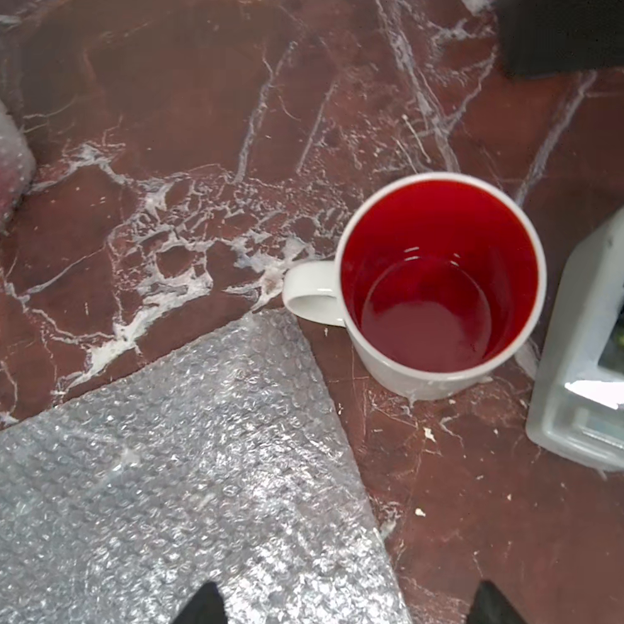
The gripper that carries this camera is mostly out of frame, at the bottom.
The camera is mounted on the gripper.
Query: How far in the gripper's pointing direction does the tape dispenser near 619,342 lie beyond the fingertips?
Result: 12 cm
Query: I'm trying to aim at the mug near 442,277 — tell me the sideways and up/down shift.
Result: Right by 6 cm; up by 2 cm
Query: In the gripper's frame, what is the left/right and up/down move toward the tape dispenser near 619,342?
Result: Right by 13 cm; up by 1 cm
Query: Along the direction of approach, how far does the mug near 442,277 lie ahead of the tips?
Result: 18 cm
